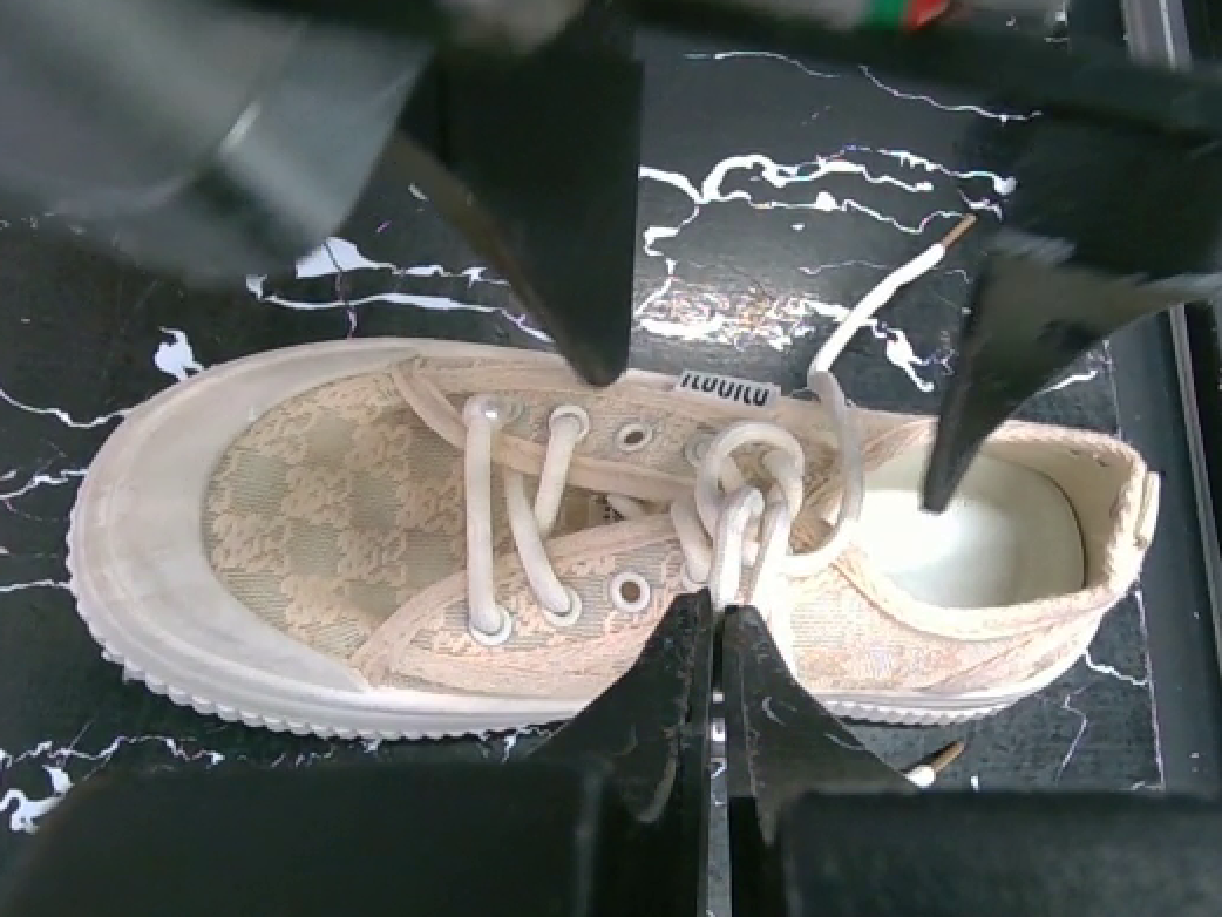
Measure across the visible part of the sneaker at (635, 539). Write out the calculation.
Physical size ≈ 22.7 cm
Opposite edges: (71, 539), (1150, 539)
Apparent size = 1150 - 71 = 1079 px
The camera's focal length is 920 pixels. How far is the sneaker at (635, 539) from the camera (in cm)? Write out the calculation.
Depth = focal length * physical size / apparent size = 920 * 22.7 / 1079 = 19.4 cm
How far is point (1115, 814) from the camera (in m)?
0.034
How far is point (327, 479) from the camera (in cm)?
20.6
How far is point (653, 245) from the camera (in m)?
0.284
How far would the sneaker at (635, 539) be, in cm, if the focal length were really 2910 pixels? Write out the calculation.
Depth = focal length * physical size / apparent size = 2910 * 22.7 / 1079 = 61.2 cm
